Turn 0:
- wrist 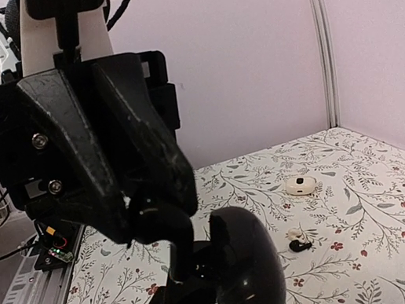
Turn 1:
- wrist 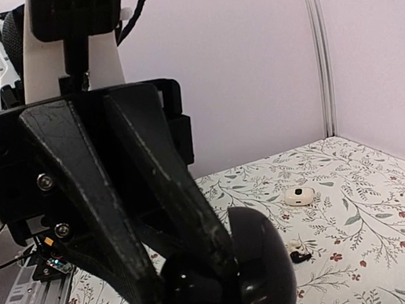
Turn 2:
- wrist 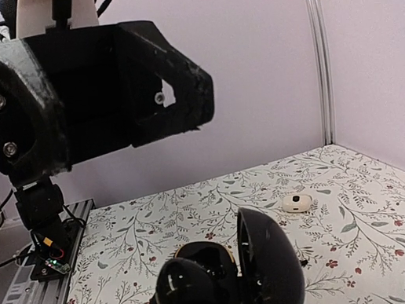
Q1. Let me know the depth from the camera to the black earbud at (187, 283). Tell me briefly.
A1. I'd estimate 0.072 m.

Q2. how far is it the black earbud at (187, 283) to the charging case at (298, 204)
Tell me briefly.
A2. I get 0.415 m.

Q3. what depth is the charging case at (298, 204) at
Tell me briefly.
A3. The depth is 0.445 m.

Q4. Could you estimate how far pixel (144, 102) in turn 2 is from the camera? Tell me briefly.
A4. 0.130 m or so.

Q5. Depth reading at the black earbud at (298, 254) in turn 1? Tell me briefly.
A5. Looks like 0.329 m.

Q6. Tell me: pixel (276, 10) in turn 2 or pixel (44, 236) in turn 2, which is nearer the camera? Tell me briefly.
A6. That's pixel (44, 236) in turn 2.

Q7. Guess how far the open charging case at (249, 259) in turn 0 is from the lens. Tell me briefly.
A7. Around 0.067 m.

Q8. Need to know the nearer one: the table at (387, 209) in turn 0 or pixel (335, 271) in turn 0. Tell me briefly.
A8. Should be pixel (335, 271) in turn 0.

